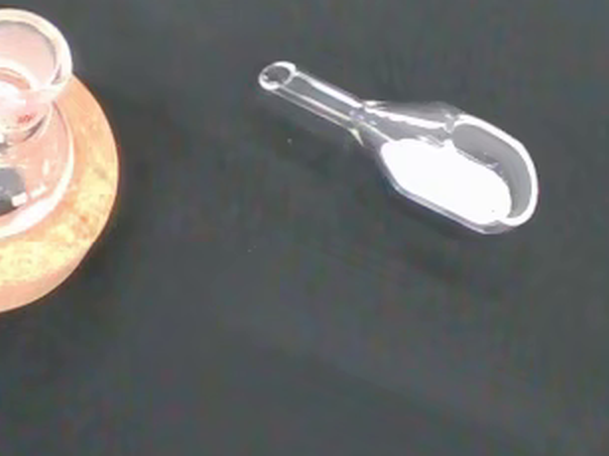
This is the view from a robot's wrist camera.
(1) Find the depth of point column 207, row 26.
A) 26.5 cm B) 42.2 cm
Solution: B) 42.2 cm
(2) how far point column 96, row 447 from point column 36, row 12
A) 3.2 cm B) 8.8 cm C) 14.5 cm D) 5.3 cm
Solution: C) 14.5 cm
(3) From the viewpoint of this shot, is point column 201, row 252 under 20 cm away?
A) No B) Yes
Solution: A) No
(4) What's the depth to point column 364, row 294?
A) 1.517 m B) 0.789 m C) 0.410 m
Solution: C) 0.410 m
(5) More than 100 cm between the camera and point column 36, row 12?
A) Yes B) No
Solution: B) No
